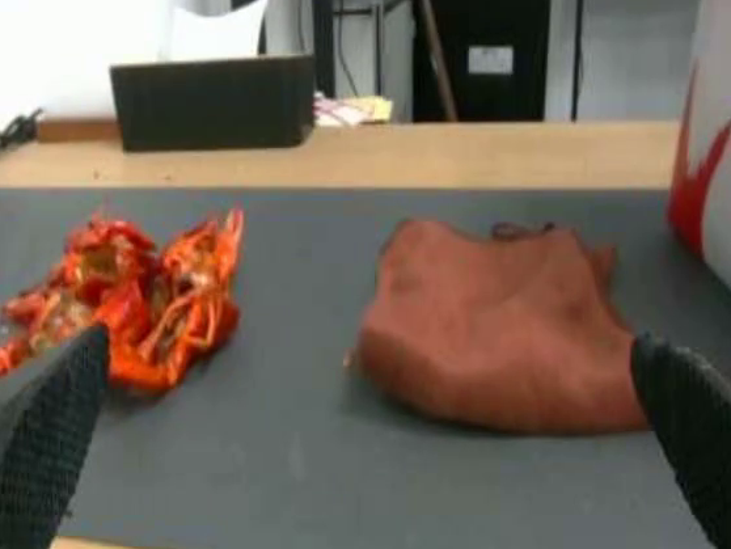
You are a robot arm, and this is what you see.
The z-distance from the camera to the spot at pixel column 485, row 482 is 26.0 centimeters.
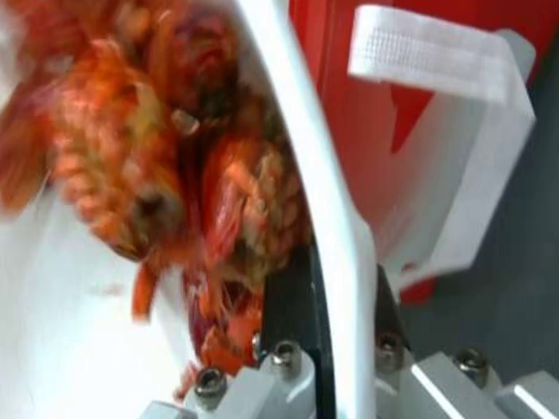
The z-distance from the camera to the spot at pixel column 512, row 326 is 37.3 centimeters.
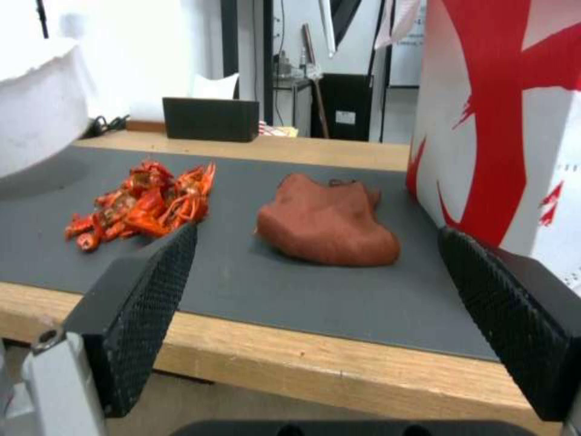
The z-distance from the camera to the spot at pixel column 160, row 105 is 86.9 centimeters.
